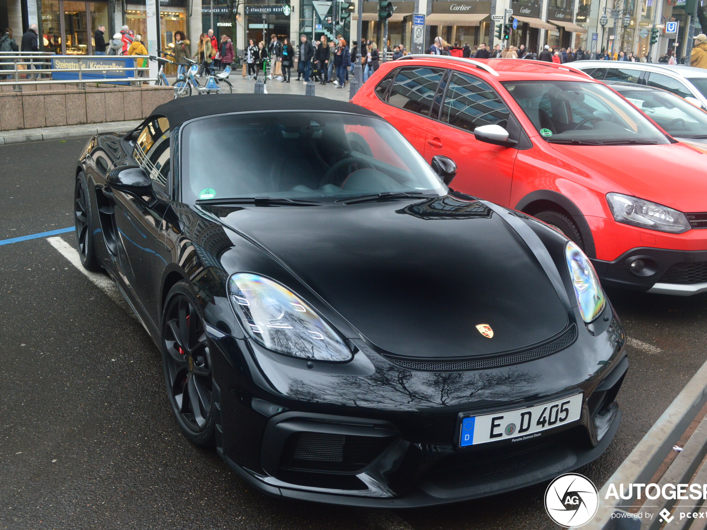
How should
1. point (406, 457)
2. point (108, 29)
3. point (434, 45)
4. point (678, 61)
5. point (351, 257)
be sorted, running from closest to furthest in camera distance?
1. point (406, 457)
2. point (351, 257)
3. point (434, 45)
4. point (108, 29)
5. point (678, 61)

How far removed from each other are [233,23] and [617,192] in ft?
150

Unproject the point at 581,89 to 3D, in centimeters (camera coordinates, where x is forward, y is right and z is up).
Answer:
(590, 186, 144)

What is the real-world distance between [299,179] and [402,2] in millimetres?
50724

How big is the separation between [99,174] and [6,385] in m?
1.56

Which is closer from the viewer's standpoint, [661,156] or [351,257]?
[351,257]

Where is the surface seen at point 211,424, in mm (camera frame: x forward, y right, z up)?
(2595, -513, -575)

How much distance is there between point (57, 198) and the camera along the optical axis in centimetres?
753

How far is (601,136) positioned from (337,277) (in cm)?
345

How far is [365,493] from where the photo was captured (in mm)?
2250

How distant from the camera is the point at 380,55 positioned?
1302 inches

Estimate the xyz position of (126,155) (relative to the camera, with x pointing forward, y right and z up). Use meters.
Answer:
(4.31, -1.36, 0.66)

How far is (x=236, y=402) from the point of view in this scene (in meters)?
2.36

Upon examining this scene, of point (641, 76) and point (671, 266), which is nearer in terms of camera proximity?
point (671, 266)

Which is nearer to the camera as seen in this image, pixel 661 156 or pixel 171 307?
pixel 171 307

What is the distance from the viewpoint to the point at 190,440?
2.84m

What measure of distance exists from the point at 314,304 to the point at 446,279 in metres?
0.55

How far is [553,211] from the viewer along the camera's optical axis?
4.89m

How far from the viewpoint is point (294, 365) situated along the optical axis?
230 cm

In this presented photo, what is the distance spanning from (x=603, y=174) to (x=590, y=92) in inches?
61.2

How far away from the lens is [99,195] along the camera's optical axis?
14.5ft

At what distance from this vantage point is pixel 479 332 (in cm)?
248

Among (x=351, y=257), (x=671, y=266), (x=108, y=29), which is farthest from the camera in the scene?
(x=108, y=29)
